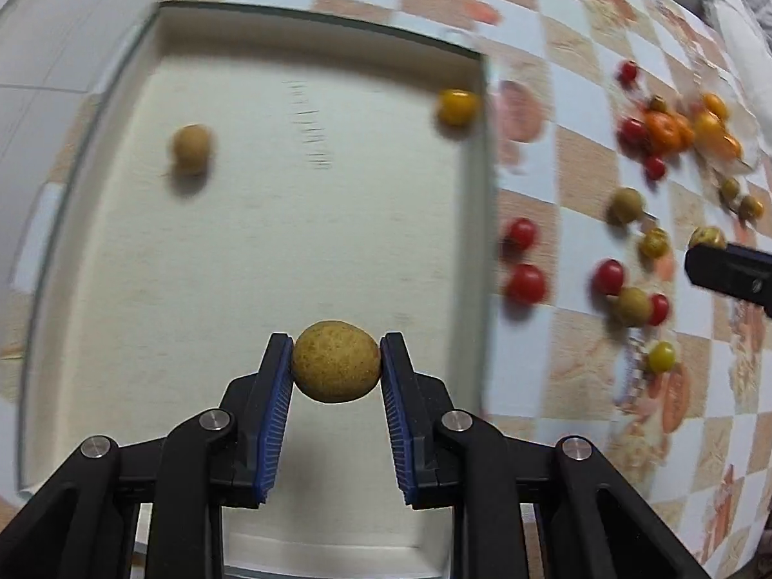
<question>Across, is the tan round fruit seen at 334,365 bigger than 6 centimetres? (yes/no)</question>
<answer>no</answer>
